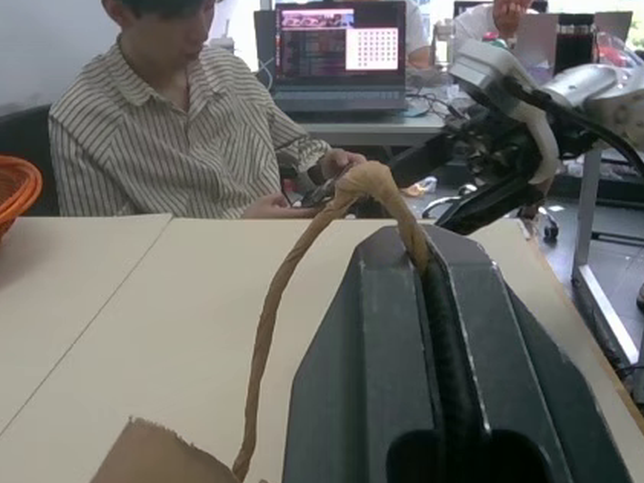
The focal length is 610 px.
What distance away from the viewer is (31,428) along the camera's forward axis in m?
0.41

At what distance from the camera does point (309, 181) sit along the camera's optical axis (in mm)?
1109

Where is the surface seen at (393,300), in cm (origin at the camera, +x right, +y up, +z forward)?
(0.9, -0.7, 7.2)

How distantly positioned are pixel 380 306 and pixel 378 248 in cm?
1.4

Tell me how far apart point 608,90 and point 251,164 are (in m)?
0.70

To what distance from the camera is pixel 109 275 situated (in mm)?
605

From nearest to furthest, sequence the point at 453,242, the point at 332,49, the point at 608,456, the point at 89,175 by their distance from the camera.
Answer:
the point at 608,456 → the point at 453,242 → the point at 89,175 → the point at 332,49

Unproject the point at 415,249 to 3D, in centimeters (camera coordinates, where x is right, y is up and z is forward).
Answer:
(1.3, -0.1, 8.3)

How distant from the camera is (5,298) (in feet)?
1.83

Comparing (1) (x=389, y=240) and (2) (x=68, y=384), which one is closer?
(1) (x=389, y=240)

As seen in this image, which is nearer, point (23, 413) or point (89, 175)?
point (23, 413)

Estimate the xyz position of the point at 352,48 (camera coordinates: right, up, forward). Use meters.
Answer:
(0.069, 0.444, 1.345)

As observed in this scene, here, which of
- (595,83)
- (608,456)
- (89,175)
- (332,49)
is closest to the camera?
(608,456)

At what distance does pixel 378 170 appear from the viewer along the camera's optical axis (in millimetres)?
90

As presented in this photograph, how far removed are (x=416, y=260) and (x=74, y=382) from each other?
0.43 m

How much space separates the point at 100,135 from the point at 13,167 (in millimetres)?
210

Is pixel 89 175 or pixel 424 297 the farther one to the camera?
pixel 89 175

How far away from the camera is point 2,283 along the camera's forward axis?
0.58 metres

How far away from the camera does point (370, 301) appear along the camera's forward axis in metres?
0.07

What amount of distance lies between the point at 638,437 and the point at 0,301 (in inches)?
20.45

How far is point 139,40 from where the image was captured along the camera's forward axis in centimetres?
90.1

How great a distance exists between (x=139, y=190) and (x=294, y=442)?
0.91 metres

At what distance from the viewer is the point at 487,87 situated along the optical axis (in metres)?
0.37
